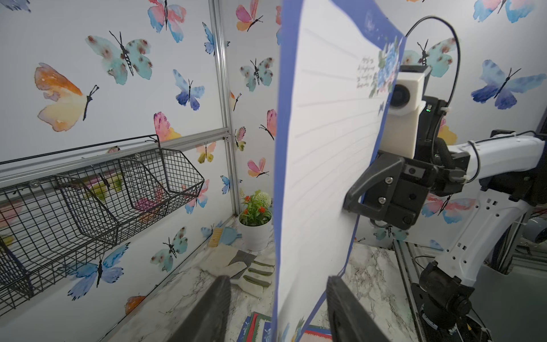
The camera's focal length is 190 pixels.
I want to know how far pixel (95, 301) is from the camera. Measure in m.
0.457

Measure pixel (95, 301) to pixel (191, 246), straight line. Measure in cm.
30.1

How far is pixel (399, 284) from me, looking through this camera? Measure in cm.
59.1

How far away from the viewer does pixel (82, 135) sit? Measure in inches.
15.9

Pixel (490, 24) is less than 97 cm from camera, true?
yes

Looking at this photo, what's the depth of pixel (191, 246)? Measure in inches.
29.0

